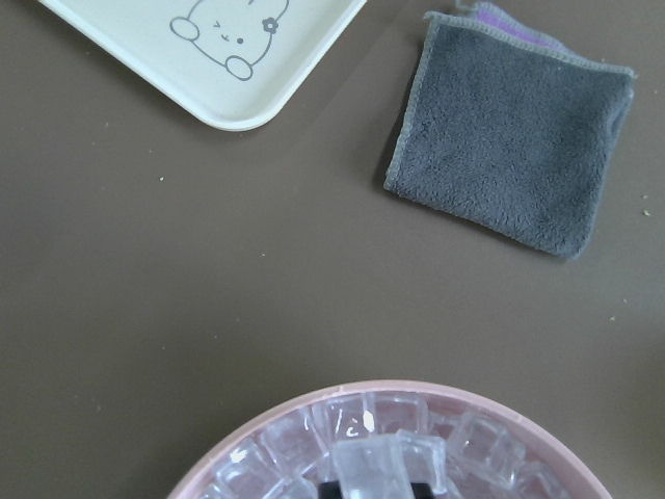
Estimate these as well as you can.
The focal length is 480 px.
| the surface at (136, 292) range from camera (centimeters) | 27.4 |
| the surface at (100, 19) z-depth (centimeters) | 29.2 |
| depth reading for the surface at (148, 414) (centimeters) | 26.6 |
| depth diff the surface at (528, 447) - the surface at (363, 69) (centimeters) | -11.0 |
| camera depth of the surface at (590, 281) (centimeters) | 28.6 |
